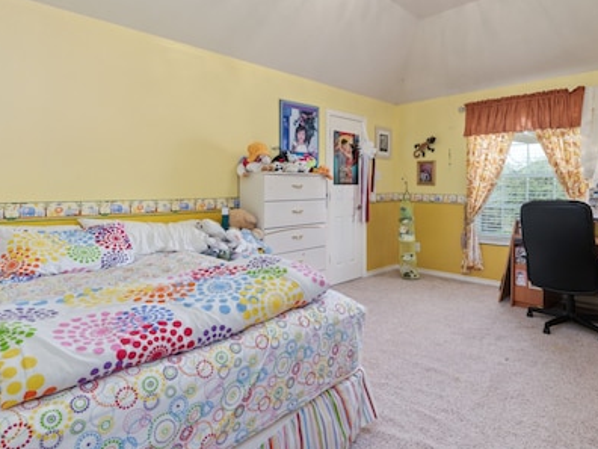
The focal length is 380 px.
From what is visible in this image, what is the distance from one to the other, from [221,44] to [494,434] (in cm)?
350

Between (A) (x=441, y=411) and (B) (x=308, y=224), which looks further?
(B) (x=308, y=224)

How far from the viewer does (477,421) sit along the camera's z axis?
1952 millimetres

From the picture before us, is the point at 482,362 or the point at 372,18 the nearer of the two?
the point at 482,362

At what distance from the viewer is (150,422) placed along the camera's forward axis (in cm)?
116

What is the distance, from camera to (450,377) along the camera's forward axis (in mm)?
2404

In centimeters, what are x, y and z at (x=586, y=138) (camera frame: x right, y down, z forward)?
(288, -86, 339)

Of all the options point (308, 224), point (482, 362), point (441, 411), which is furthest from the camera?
point (308, 224)

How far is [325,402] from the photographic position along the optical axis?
1692mm

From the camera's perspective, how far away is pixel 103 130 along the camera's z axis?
3.03m

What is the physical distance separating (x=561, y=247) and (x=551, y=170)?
146 centimetres

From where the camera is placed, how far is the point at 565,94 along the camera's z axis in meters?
3.51

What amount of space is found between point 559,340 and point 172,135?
11.6 feet

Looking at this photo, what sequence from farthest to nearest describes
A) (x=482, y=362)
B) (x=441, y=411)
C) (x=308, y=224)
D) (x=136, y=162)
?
1. (x=308, y=224)
2. (x=136, y=162)
3. (x=482, y=362)
4. (x=441, y=411)

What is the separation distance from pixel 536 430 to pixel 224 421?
1.55m

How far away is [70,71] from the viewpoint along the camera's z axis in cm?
286

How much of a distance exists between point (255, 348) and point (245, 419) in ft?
0.74

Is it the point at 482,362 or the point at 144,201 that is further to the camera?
the point at 144,201

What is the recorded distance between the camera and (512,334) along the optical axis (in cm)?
298

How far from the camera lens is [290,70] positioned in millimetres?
3987

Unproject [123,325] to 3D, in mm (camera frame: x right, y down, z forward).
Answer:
(-504, 289, 1250)

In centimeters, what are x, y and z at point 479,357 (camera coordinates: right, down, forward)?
(129, 93, 264)

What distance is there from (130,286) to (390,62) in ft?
12.7
